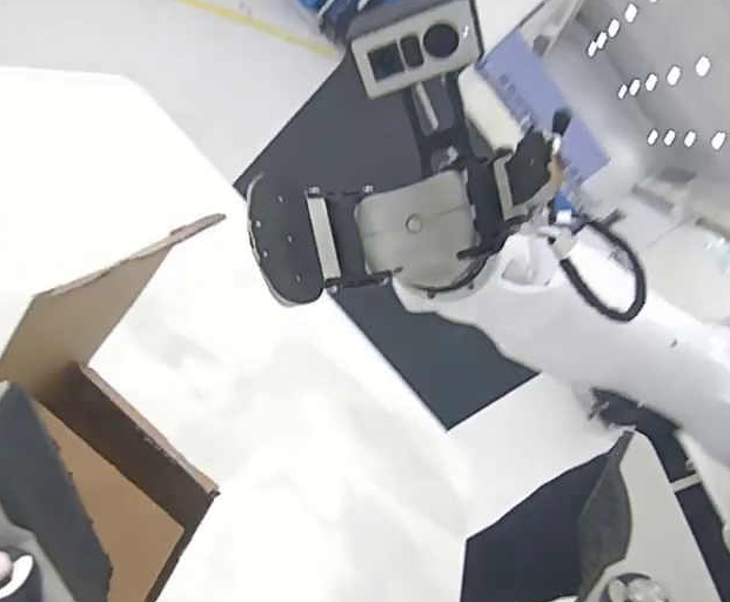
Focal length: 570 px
<question>Depth-wise, the spot at pixel (441,136) or the spot at pixel (48,529): which comes first? Reply in plain English.</question>
<answer>Between the spot at pixel (441,136) and the spot at pixel (48,529), the one closer to the camera is the spot at pixel (48,529).</answer>
<question>how much further back is the spot at pixel (623,182) compared to the spot at pixel (171,221)
Reply in plain English.</question>
<answer>Along the optical axis, the spot at pixel (623,182) lies beyond the spot at pixel (171,221) by 6.14 meters.</answer>
<question>In this picture, how far from the camera is the spot at pixel (705,266)? Reply in plain English.</question>
<answer>From the lens, the spot at pixel (705,266) is about 5.77 meters away.</answer>
<question>How far does the camera sit from the spot at pixel (643,17)? Reply in plain English.</question>
<answer>The spot at pixel (643,17) appears at a camera distance of 6.65 meters.</answer>
<question>Are the camera and the spot at pixel (698,58) less than 3 meters apart? True or false?</question>
<answer>false</answer>
